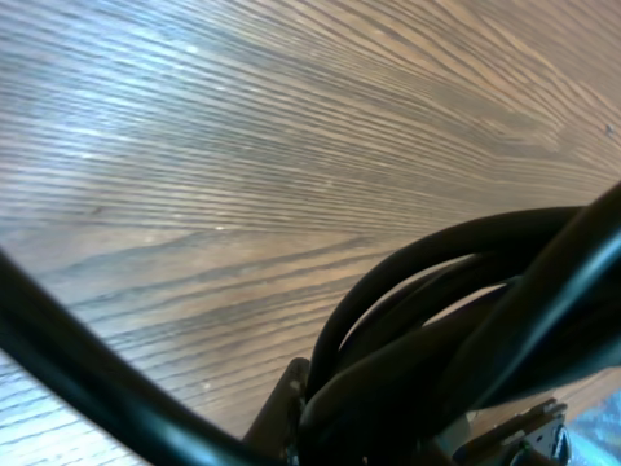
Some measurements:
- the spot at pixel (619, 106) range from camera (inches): 18
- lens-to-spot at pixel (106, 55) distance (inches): 7
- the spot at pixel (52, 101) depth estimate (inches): 6
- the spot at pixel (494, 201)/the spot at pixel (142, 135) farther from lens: spot at pixel (494, 201)
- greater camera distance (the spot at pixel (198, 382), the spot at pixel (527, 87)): spot at pixel (527, 87)
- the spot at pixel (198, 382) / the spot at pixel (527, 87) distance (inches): 13
